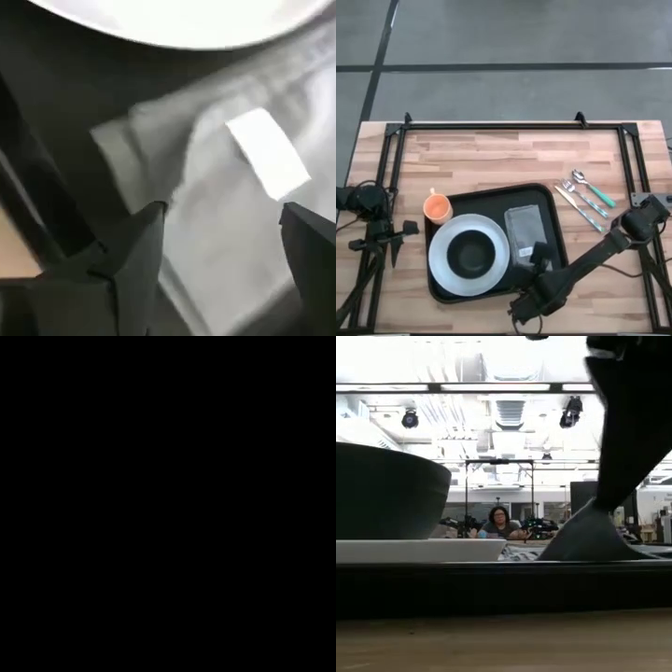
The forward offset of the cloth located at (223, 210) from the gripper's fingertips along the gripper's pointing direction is 5.0 cm.
